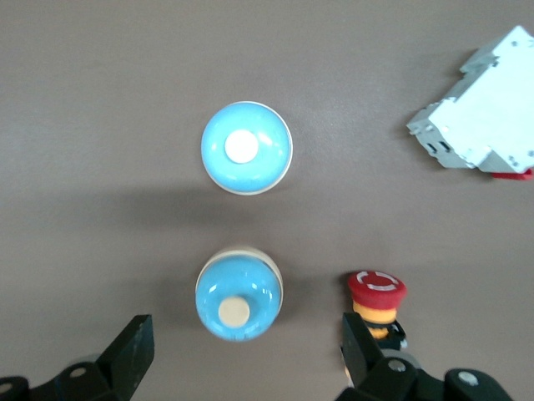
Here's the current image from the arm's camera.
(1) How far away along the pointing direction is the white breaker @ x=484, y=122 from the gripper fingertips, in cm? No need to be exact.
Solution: 4 cm
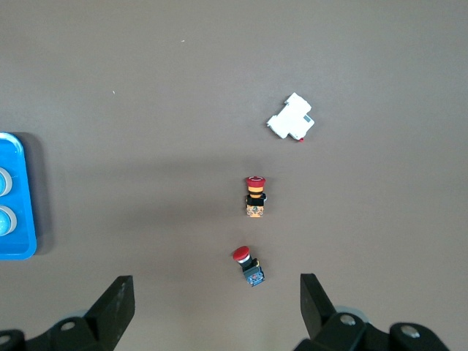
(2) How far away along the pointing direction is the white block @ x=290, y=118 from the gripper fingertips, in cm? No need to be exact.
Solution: 37 cm
